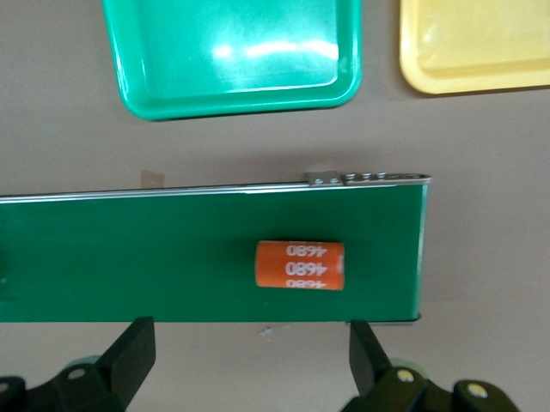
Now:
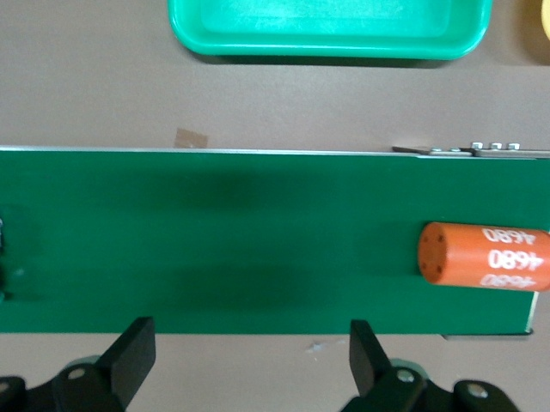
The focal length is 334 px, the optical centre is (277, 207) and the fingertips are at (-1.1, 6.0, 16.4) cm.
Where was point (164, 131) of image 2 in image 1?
[132, 172]
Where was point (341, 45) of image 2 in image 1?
[249, 103]
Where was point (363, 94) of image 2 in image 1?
[277, 134]
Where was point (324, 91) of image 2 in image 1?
[246, 134]
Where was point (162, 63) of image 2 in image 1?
[125, 124]
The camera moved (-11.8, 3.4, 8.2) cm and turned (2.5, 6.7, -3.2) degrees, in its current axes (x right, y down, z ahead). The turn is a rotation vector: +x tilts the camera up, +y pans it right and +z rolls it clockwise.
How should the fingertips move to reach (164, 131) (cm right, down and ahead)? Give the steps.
Same point in image 1: (132, 172)
Lens distortion: small
Corrected for the turn = (132, 172) rotated by (-2.5, -6.7, 3.2) degrees = (86, 175)
Shift in x = 86 - 164 = -78 px
Pixels from centre = 86 - 277 = -191 px
Depth = (focal length · move right - pixels from centre · move ahead) / shift = (334 · (-11.8) - (-191) · 8.2) / (-78) = (-3941.2 - (-1566.2)) / (-78) = -2375 / (-78) = 30.4 cm
Right of the camera = (x - centre x) · depth / focal length = (164 - 277) · 30.4 / 334 = -10.3 cm
Down from the camera = (y - centre y) · depth / focal length = (131 - 207) · 30.4 / 334 = -6.9 cm
From the fingertips = (right, down, depth) - fingertips = (-10.3, -6.9, 30.4) - (-1.1, 6.0, 16.4) = (-9.2, -12.9, 14.0) cm
If I closed now, would that point be between the fingertips? no
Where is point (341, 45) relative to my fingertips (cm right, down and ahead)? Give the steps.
Same point in image 1: (249, 103)
Lens distortion: small
Corrected for the turn = (249, 103) rotated by (-2.5, -6.7, 3.2) degrees = (215, 115)
Shift in x = 215 - 341 = -126 px
Pixels from centre = 215 - 277 = -62 px
Depth = (focal length · move right - pixels from centre · move ahead) / shift = (334 · (-11.8) - (-62) · 8.2) / (-126) = (-3941.2 - (-508.4)) / (-126) = -3432.8 / (-126) = 27.2 cm
Right of the camera = (x - centre x) · depth / focal length = (341 - 277) · 27.2 / 334 = 5.2 cm
Down from the camera = (y - centre y) · depth / focal length = (45 - 207) · 27.2 / 334 = -13.2 cm
From the fingertips = (right, down, depth) - fingertips = (5.2, -13.2, 27.2) - (-1.1, 6.0, 16.4) = (6.3, -19.2, 10.8) cm
If I closed now, would that point be between the fingertips? no
